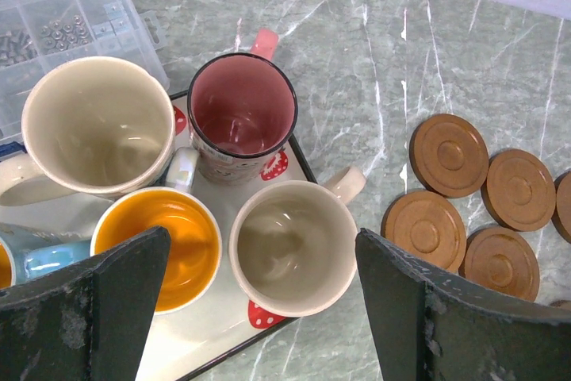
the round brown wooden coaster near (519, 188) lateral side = Right
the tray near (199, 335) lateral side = Left
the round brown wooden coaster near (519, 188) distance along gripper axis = 21.0 cm
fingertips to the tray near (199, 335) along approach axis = 2.3 cm
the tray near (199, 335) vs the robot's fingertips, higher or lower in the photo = Lower
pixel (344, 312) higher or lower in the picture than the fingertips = Lower
